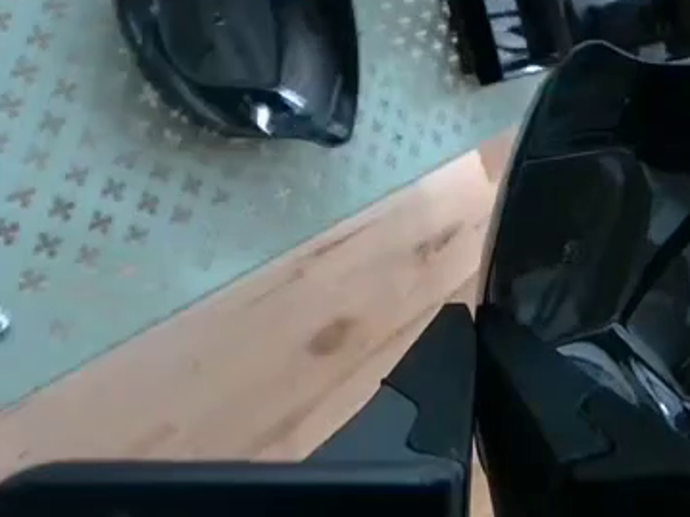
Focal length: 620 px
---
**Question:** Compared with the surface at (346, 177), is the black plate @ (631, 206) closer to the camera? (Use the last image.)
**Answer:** yep

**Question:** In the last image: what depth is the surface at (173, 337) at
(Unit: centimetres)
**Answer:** 35.7 centimeters

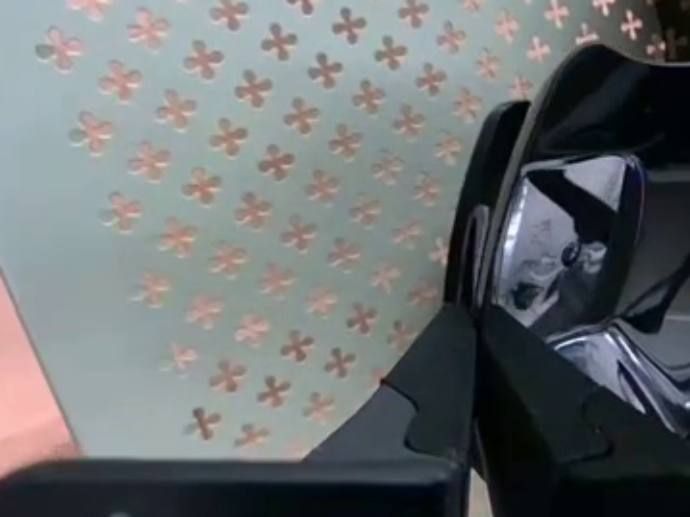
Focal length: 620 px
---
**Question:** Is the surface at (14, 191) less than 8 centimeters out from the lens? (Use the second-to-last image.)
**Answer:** nope

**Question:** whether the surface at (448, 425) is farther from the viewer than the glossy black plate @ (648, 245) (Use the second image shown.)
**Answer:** nope

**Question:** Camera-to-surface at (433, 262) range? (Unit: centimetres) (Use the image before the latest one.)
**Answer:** 47.8 centimeters

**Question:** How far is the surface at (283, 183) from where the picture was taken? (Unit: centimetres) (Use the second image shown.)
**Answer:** 13.5 centimeters

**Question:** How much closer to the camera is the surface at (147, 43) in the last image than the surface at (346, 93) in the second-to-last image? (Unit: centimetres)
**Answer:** 10.7 centimeters

